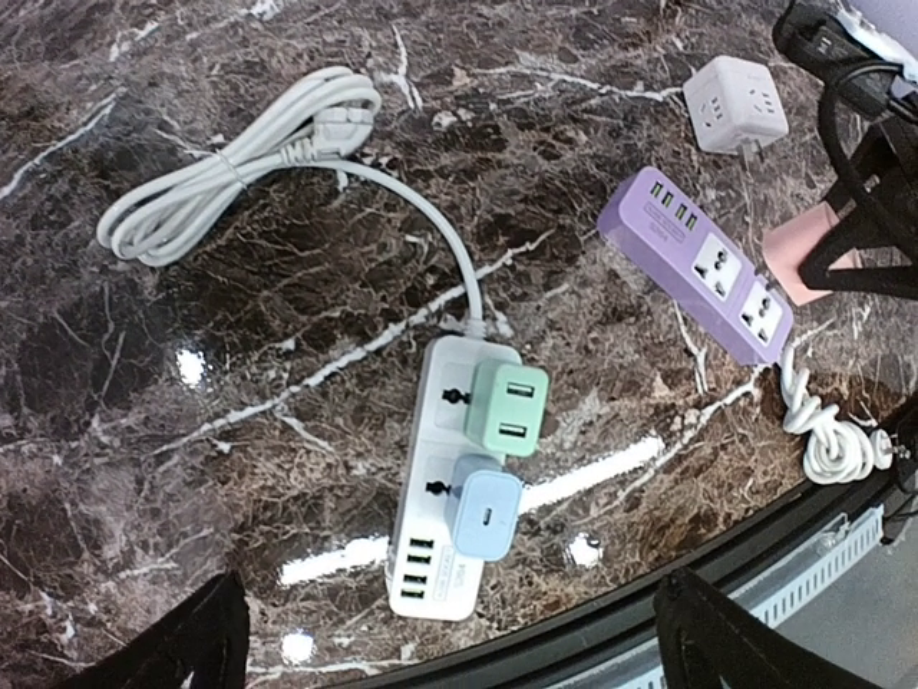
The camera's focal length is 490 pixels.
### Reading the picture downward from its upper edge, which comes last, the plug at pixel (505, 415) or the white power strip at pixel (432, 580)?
The white power strip.

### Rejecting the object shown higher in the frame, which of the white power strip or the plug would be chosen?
The white power strip.

